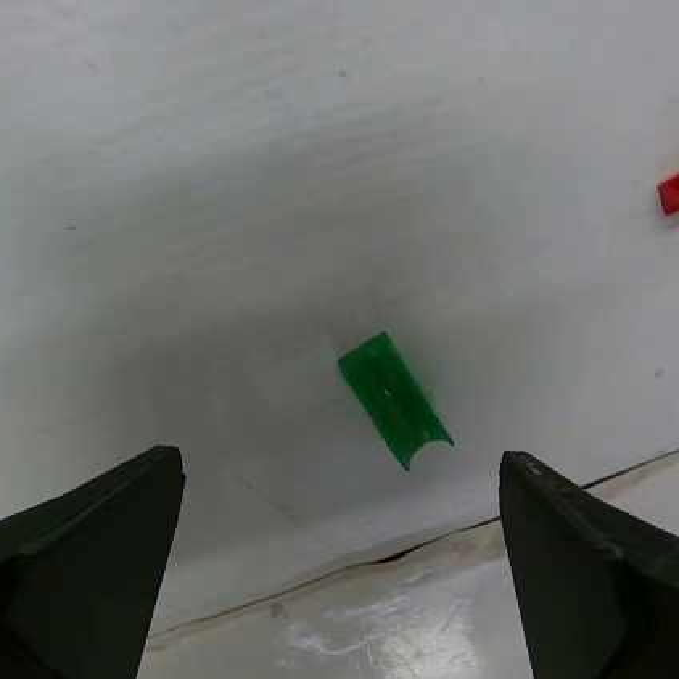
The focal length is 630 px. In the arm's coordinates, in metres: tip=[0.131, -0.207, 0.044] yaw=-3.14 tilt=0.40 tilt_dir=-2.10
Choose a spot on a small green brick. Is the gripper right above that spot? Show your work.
Small green brick: at (374, 369)
Where the gripper would land: (315, 388)
Offset right in the image ≈ 0.015 m
Offset up in the image ≈ 0.009 m
Image right, in the arm's axes = (cos(yaw), sin(yaw)) = (cos(-3.14), sin(-3.14)) = (-1.000, -0.002)
Image up, in the arm's axes = (-sin(yaw), cos(yaw)) = (0.002, -1.000)
Move = offset right × image right + offset up × image up = 0.015 × (-1.000, -0.002) + 0.009 × (0.002, -1.000) = (-0.015, -0.009) m
Target = tip + move = (0.131, -0.207) + (-0.015, -0.009) = (0.116, -0.216) m
Distance to move = √((-0.015)² + (-0.009)²) = 0.017 m
Lined up (within 0.02 m)? 0.017 < 0.02, so yes
